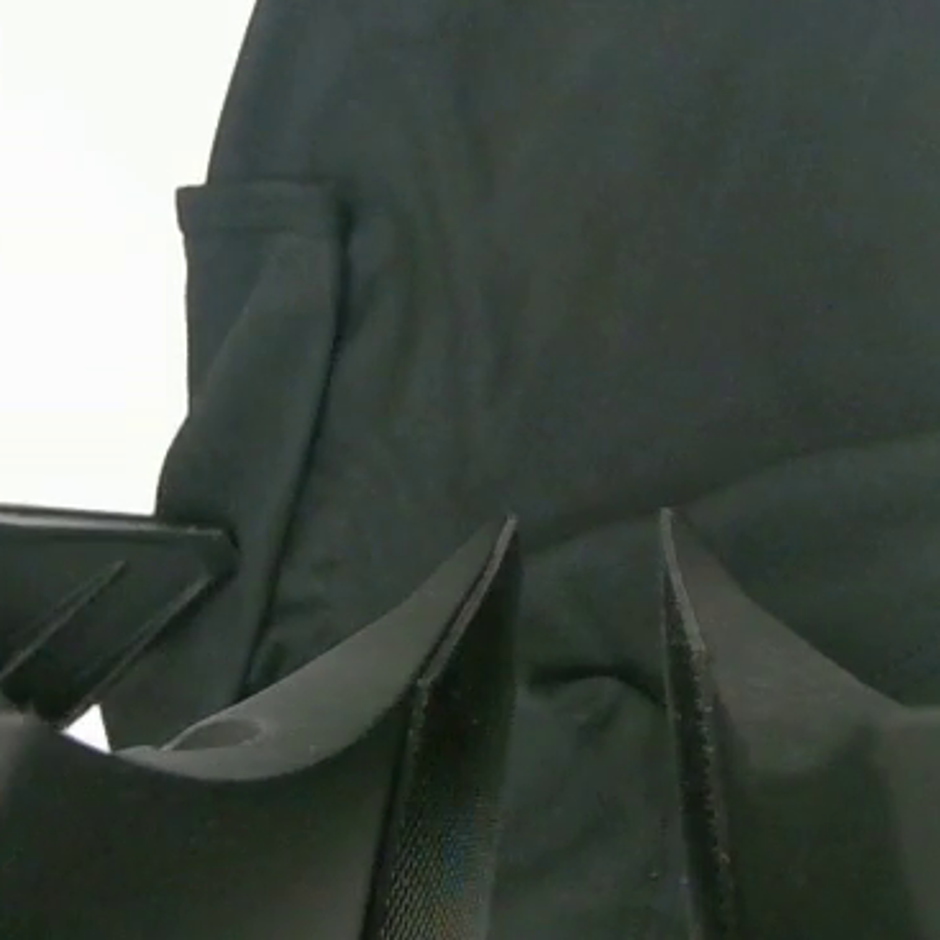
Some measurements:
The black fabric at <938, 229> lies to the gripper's right.
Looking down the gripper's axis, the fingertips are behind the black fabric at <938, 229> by 91mm.
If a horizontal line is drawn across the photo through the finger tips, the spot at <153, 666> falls below it.
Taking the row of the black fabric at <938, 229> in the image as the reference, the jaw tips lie below it.
